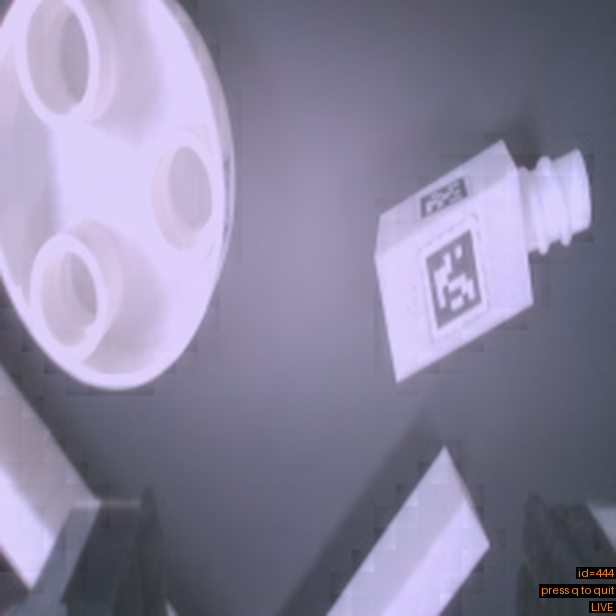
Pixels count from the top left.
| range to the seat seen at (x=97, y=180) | 7.9 in. |
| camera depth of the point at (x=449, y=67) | 8.2 in. |
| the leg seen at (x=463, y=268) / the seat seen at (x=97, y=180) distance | 6.6 in. |
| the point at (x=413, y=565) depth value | 8.8 in. |
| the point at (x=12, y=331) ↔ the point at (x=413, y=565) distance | 8.5 in. |
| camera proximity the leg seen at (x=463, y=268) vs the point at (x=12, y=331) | The leg seen at (x=463, y=268). |
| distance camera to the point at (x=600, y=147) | 8.6 in. |
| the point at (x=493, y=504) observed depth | 9.9 in. |
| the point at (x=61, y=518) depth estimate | 8.6 in. |
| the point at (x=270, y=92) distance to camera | 8.2 in. |
